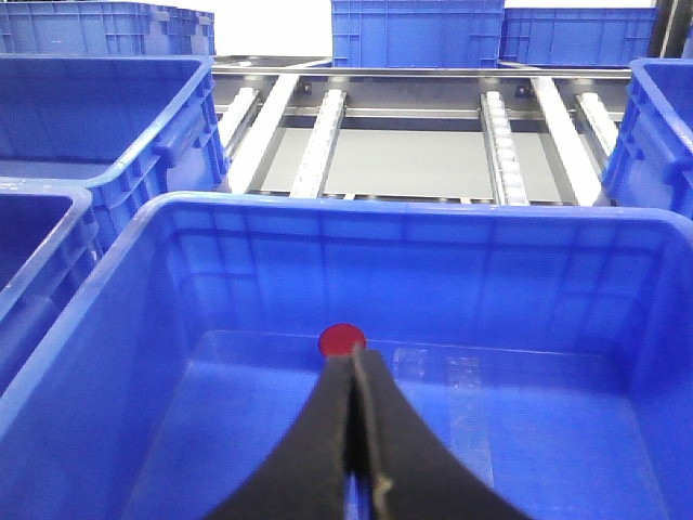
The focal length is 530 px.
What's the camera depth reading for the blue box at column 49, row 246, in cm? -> Roughly 39.8 cm
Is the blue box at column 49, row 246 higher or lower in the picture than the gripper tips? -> Higher
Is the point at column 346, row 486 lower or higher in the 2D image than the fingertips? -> Lower
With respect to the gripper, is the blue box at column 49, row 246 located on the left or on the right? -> Left
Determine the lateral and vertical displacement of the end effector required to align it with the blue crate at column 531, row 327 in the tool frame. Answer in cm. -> 16.5 cm right, 16.8 cm down
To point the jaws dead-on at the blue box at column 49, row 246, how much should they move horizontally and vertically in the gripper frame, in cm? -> 22.3 cm left, 6.8 cm down
